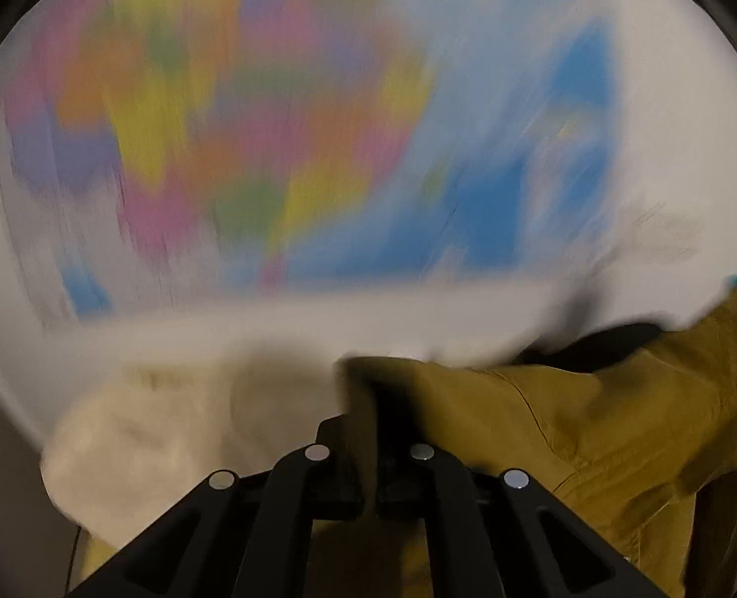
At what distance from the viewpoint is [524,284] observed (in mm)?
337

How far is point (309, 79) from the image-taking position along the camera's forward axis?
8.60 inches

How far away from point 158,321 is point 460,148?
1.341 feet

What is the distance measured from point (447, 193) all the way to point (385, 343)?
18.5 centimetres

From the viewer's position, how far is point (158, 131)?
222 millimetres

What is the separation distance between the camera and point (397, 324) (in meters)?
0.35

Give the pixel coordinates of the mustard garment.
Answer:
[563,422]

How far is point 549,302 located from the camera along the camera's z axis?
0.35 metres

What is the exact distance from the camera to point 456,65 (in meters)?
0.21

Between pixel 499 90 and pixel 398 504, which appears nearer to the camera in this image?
pixel 398 504

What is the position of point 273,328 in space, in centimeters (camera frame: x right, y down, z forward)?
(-11.0, 3.4, 34.0)

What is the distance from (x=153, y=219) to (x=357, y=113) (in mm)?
248

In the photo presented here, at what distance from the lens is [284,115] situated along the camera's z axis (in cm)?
23.6

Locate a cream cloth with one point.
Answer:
(166, 422)

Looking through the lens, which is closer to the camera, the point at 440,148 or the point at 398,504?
the point at 398,504

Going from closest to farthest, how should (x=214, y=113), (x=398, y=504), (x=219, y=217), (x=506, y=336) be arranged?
(x=398, y=504) < (x=214, y=113) < (x=219, y=217) < (x=506, y=336)

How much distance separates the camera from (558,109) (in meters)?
0.23

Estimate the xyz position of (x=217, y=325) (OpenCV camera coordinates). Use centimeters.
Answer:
(-18.2, 3.1, 33.5)

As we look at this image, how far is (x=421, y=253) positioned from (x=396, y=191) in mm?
71
